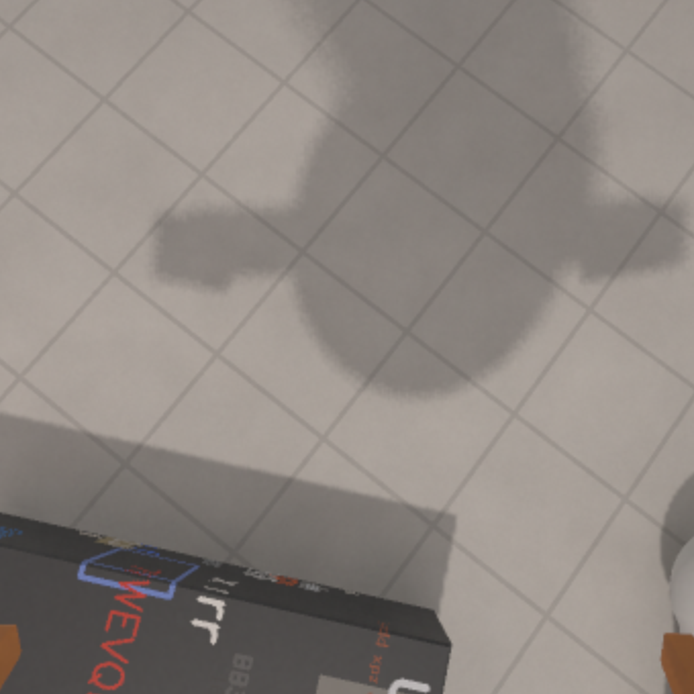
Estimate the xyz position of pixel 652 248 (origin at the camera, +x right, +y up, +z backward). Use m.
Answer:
(0.114, 0.037, -0.260)

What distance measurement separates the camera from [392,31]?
10.80 inches

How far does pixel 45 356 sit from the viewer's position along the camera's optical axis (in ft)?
0.840

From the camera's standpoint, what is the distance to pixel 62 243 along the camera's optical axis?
0.262 metres

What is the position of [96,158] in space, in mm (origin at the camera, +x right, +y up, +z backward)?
(-92, 70, -267)

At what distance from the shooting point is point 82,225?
0.263m

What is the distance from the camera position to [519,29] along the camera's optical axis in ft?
0.899

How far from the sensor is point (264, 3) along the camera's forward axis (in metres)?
0.277

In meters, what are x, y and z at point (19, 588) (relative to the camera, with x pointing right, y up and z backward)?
(-0.087, -0.064, -0.198)

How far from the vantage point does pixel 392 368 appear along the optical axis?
254 millimetres

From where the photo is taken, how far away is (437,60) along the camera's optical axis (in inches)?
10.72

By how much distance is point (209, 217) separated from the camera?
263mm
